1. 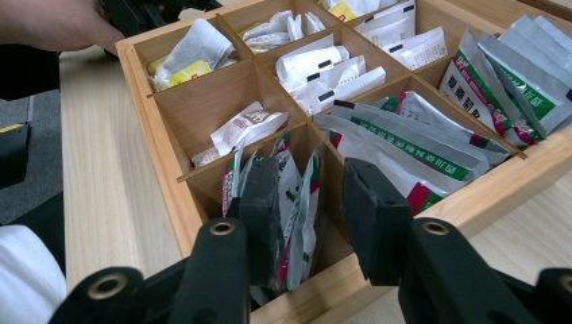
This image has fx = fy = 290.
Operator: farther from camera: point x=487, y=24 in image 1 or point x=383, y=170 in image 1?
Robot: Point x=487, y=24 in image 1 is the more distant one.
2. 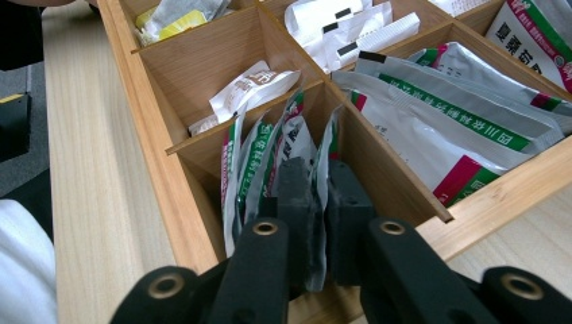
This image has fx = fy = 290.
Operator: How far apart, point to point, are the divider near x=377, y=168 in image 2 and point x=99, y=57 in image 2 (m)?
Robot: Roughly 0.277 m.
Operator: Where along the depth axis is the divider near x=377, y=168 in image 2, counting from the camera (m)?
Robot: It's about 0.112 m away.
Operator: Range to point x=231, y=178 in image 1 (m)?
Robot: Looks like 0.132 m.
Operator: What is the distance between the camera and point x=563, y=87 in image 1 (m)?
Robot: Around 0.133 m.
